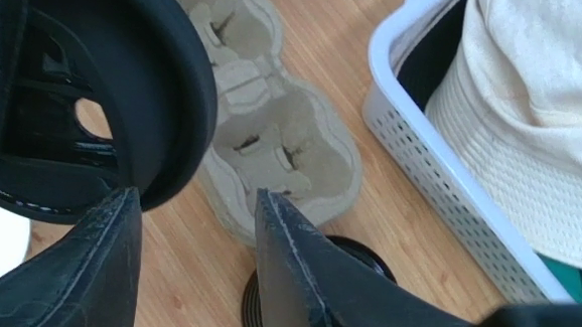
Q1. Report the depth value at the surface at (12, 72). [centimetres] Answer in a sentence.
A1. The distance from the camera to the surface at (12, 72) is 13.3cm.

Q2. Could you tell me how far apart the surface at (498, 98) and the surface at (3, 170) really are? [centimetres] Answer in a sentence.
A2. The real-world distance between the surface at (498, 98) and the surface at (3, 170) is approximately 35.2cm.

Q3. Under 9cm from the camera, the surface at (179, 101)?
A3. No

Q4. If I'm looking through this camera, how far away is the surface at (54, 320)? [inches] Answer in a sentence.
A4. In camera coordinates, the surface at (54, 320) has a depth of 2.9in.

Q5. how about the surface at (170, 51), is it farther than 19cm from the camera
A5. No

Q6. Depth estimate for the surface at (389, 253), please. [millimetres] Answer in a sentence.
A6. The surface at (389, 253) lies at roughly 521mm from the camera.

